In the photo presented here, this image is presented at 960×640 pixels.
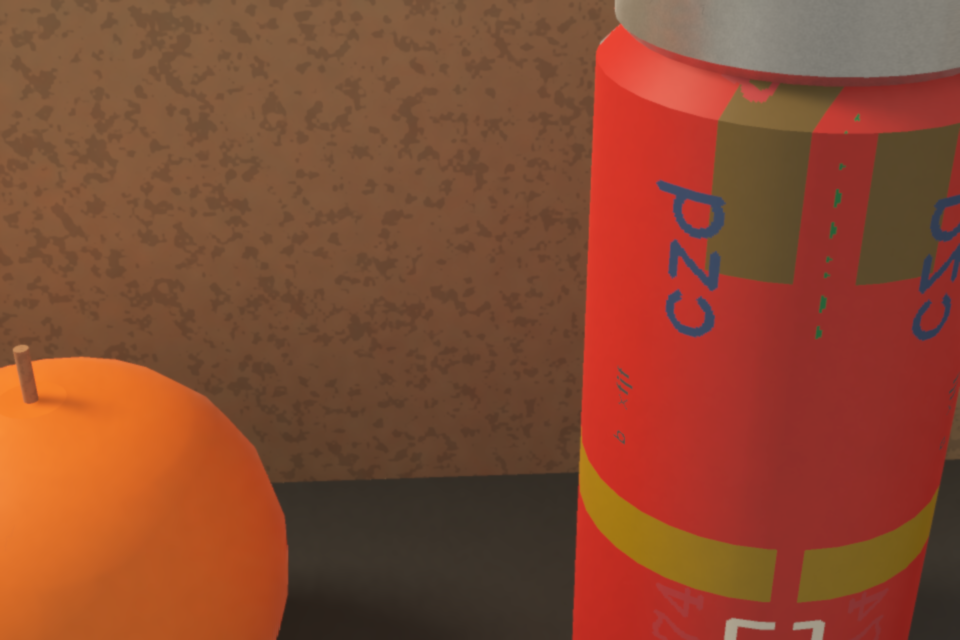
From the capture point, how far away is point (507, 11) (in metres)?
0.273

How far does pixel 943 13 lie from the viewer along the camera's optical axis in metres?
0.172

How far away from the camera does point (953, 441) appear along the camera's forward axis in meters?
0.334

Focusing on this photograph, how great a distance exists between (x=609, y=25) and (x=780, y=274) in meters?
0.107

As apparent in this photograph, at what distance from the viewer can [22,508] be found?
206 millimetres

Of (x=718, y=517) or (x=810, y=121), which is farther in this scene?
(x=718, y=517)

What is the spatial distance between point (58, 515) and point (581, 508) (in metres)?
0.093

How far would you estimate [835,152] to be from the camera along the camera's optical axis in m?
0.177

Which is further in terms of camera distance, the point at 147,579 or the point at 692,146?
the point at 147,579

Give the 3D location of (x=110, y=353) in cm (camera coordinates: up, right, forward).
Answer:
(-0.8, -8.8, 30.8)

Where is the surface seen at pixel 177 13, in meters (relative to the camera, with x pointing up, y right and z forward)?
(0.064, -0.063, 0.270)

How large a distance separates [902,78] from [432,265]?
145mm

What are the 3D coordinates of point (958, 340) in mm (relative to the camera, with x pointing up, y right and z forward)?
(-3, 75, 204)

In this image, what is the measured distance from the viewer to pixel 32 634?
0.202 m

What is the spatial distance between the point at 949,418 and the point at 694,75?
0.076 metres

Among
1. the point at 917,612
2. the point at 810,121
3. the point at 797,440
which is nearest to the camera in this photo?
the point at 810,121

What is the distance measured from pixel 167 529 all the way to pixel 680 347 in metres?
0.088

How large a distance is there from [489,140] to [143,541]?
0.400 ft

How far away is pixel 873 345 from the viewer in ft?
0.631

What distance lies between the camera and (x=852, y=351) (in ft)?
0.630

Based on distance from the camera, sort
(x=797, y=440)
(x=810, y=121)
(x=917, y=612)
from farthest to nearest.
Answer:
(x=917, y=612), (x=797, y=440), (x=810, y=121)

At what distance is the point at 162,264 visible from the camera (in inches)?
11.73

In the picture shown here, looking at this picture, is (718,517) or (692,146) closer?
(692,146)
